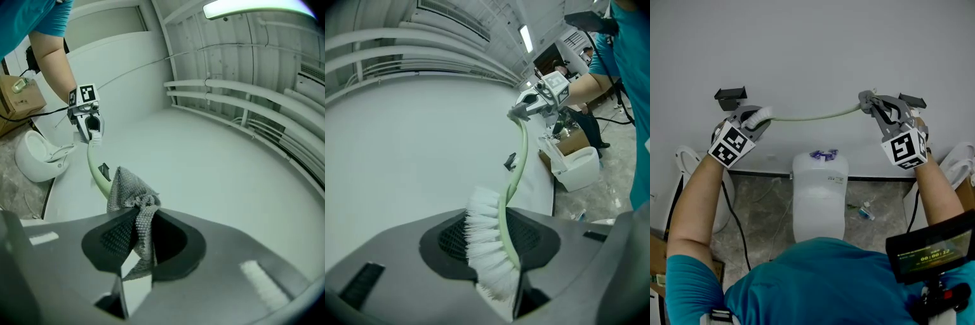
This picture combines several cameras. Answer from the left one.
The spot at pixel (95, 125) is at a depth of 0.30 m.
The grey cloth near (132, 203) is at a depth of 0.10 m.
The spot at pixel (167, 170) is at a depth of 0.79 m.
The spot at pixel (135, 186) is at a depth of 0.11 m.
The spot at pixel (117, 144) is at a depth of 1.21 m.
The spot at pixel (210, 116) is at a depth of 1.18 m.
